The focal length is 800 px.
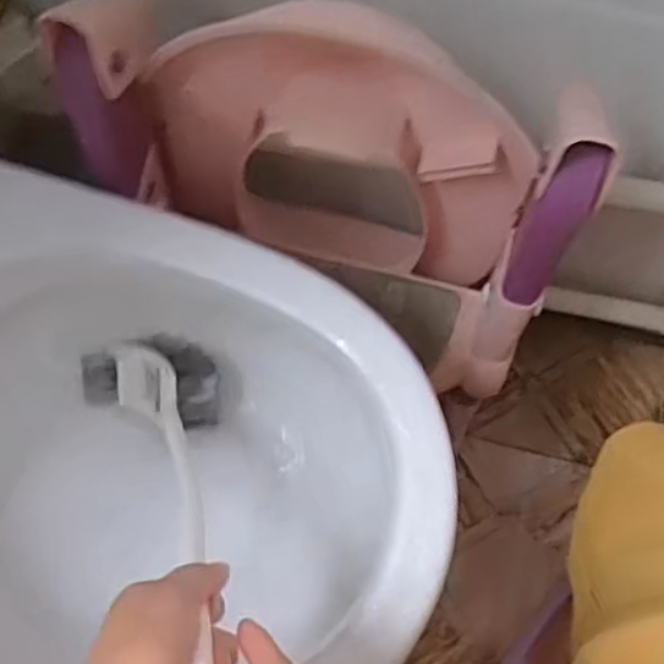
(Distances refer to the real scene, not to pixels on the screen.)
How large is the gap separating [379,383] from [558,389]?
0.45m

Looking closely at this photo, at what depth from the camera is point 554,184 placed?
457mm

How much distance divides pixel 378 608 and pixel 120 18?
0.38 meters

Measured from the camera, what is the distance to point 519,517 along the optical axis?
0.84m

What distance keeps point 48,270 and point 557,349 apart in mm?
556

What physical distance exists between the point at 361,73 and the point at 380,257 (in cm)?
29.6

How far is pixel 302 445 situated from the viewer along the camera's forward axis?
62.3 cm

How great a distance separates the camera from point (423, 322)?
65.6 cm

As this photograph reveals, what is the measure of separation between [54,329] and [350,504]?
26.1cm

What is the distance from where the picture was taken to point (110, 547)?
607 millimetres

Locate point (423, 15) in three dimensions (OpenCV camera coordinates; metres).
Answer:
(0.063, -0.216, 0.550)

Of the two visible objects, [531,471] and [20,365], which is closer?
[20,365]

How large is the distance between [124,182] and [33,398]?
0.18 metres

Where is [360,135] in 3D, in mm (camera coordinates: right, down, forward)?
(19, -136, 554)

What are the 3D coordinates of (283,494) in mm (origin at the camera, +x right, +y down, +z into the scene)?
(-38, 127, 618)

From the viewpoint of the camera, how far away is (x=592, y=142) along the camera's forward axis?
16.47 inches

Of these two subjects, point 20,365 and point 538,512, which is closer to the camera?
point 20,365

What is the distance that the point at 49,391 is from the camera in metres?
0.61

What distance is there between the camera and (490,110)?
0.50m

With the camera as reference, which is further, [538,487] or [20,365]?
[538,487]

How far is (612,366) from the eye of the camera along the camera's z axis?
0.89 m

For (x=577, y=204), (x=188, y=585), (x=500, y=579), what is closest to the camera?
(x=188, y=585)

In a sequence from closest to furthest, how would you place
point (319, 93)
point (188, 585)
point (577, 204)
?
point (188, 585) → point (577, 204) → point (319, 93)
